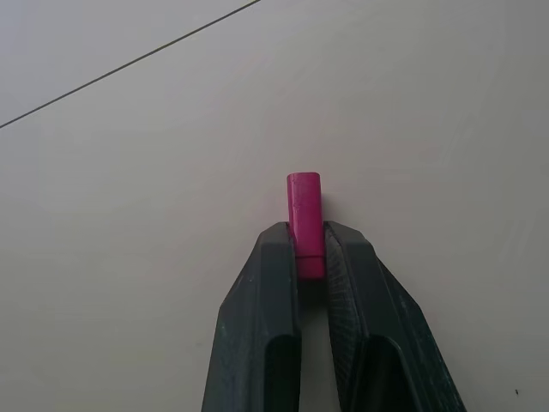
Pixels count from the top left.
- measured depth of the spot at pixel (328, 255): 9 cm
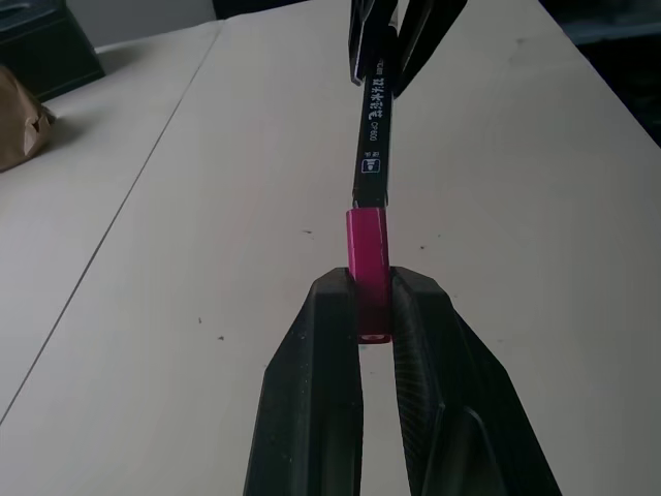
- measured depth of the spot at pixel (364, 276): 9 cm
